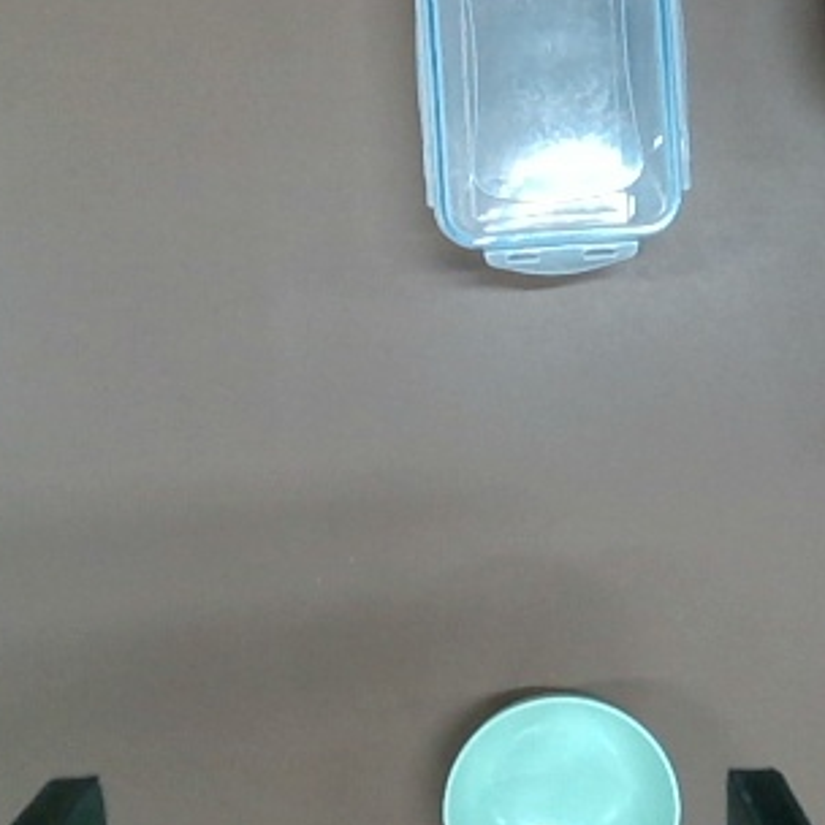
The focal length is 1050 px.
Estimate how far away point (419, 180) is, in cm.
62.5
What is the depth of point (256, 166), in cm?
62.6
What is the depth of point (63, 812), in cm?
13.5
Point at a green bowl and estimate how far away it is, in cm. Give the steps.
Pixel: (563, 796)
Endpoints: (443, 810), (679, 810)
Span in the image = 679 - 443 = 236 px
True span: about 13.9 cm
Depth = focal length * true span / span in the image = 1050 * 13.9 / 236 = 61.8 cm
